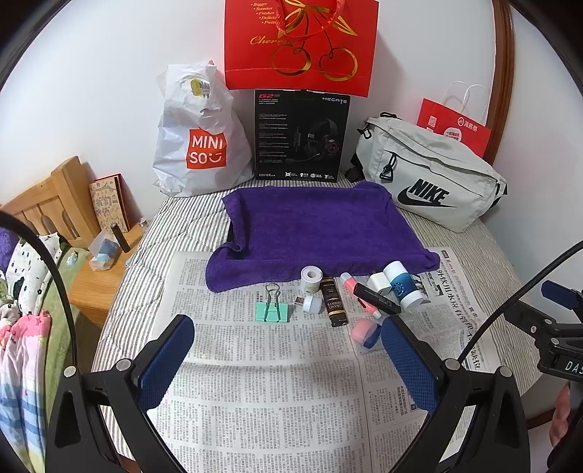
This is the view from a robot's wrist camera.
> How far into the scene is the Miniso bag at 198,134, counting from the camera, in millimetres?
About 378 mm from the camera.
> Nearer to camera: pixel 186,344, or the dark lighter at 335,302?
Pixel 186,344 is the nearer one.
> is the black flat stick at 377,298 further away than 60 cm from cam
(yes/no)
No
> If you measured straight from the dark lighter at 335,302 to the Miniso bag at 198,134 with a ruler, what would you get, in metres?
It comes to 0.400 m.
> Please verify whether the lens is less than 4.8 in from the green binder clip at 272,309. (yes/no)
No
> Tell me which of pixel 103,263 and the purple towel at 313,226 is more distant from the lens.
Pixel 103,263, I'd say.
